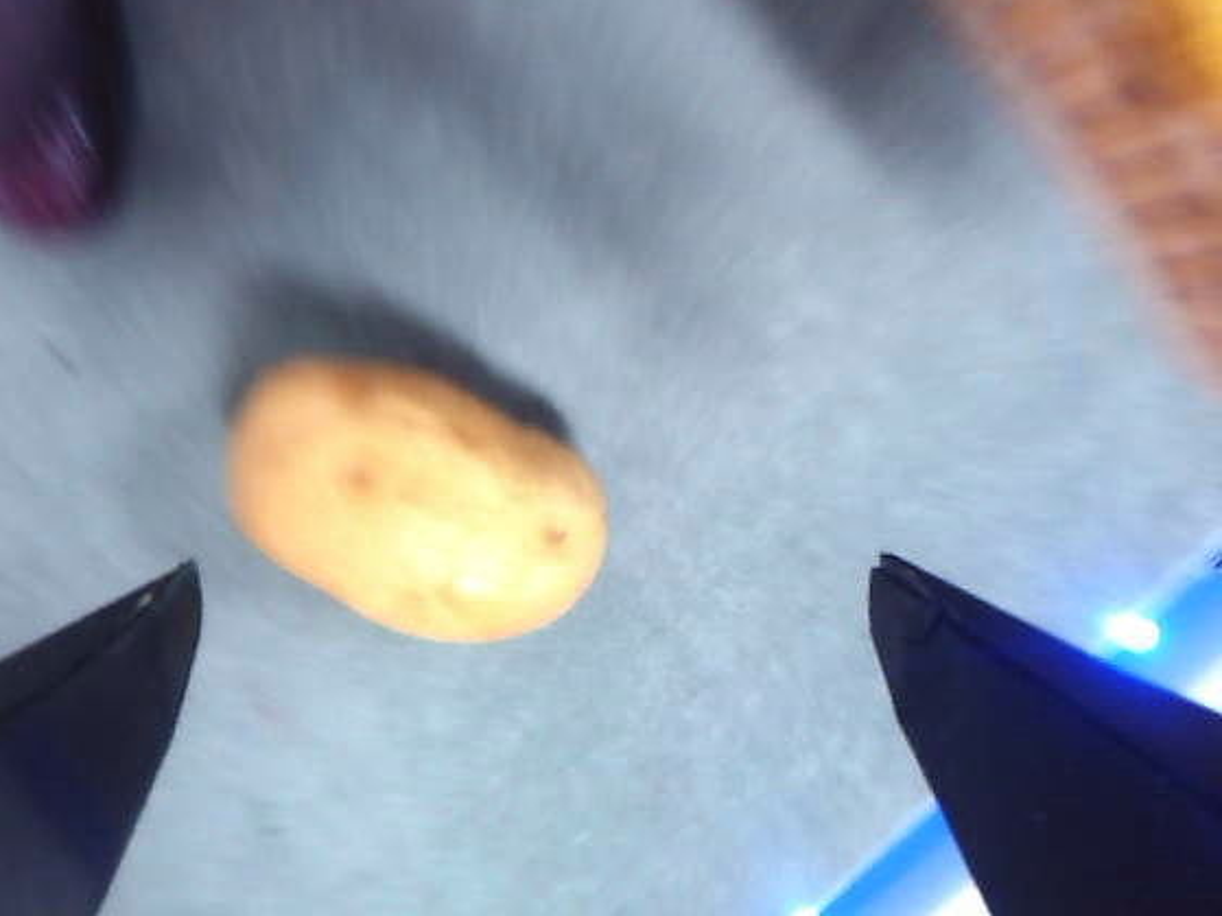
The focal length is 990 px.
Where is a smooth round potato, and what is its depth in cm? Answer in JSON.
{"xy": [416, 501], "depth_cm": 22.0}
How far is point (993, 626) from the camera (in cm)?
8.9
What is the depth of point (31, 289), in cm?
26.9
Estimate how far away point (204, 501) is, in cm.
27.1
